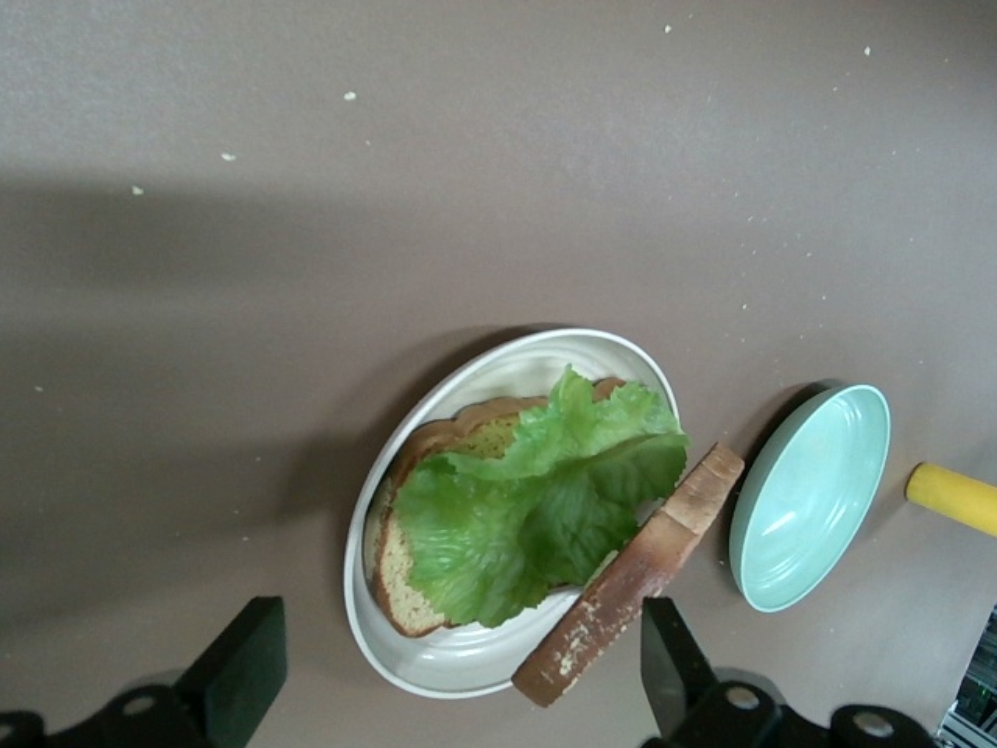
Prompt: Please report the distance between the fingertips and the bread slice near [659, 549]. Report lengths in inches.
Response: ~3.8 inches

Prompt: Work out how far left or right the blue plate near [812, 482] is from the claw. Report lengths in inches.
Response: right by 10.8 inches

Prompt: How far must the jaws travel forward to reach the level of the blue plate near [812, 482] in inches?
Response: ~13.7 inches

